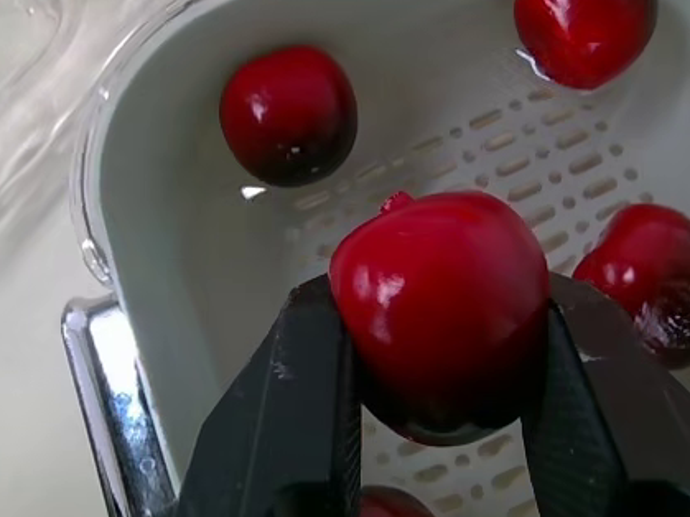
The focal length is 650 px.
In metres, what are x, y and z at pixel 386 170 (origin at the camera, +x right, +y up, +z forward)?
(0.011, 0.024, 0.176)

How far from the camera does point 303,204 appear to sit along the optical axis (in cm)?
17.9

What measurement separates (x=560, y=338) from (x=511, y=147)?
10.8 centimetres

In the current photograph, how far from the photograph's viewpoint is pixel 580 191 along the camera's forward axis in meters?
0.164

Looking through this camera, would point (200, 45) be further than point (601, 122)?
No

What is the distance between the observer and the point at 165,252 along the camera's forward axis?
0.152 metres

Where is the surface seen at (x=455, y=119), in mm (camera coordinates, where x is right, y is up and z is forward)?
(30, 38, 173)

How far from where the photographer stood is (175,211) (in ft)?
0.530

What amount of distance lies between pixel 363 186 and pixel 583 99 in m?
0.064

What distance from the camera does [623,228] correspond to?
0.433ft

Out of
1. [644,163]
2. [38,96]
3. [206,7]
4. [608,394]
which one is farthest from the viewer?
[38,96]

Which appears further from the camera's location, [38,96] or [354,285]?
[38,96]

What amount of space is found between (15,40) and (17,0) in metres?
0.017

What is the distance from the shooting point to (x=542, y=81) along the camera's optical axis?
0.559 ft

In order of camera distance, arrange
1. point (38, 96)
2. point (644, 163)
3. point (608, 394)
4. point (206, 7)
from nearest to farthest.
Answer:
point (608, 394), point (206, 7), point (644, 163), point (38, 96)

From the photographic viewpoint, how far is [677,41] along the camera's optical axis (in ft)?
0.481

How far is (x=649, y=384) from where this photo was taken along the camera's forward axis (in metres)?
0.064

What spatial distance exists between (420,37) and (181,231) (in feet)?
0.256

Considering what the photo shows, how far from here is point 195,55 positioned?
0.138m

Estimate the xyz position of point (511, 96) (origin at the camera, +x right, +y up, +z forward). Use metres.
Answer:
(0.045, 0.044, 0.171)

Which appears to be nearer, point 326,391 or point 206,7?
point 326,391

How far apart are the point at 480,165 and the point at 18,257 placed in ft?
0.480
